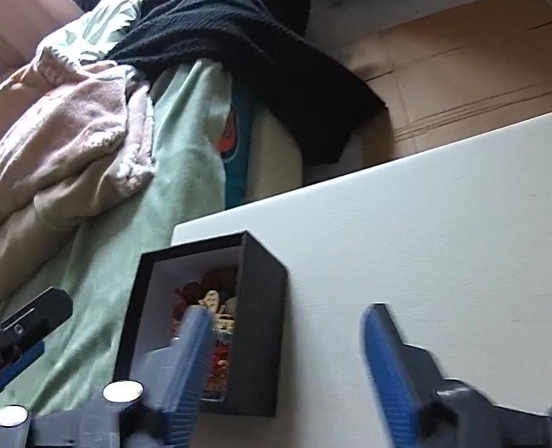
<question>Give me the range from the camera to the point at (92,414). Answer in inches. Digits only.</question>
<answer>2.8</answer>
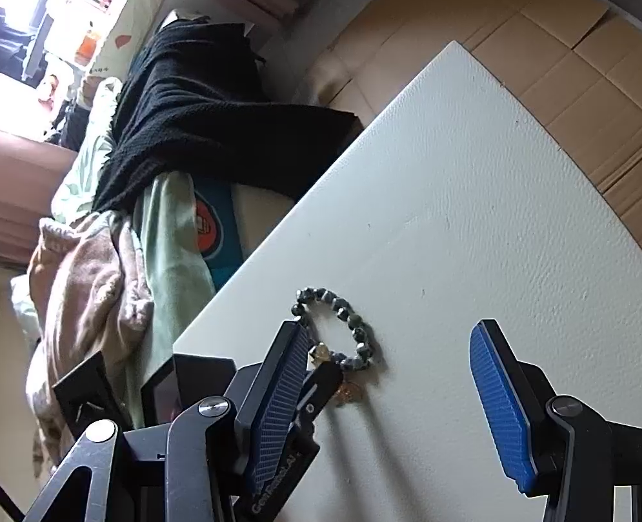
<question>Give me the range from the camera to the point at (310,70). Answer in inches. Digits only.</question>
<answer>47.0</answer>
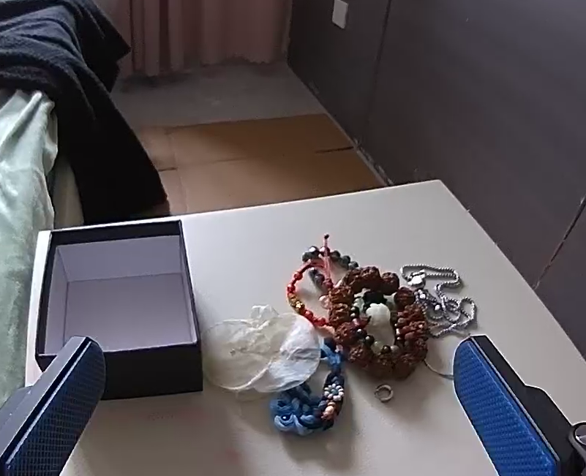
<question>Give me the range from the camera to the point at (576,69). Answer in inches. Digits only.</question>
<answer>24.0</answer>
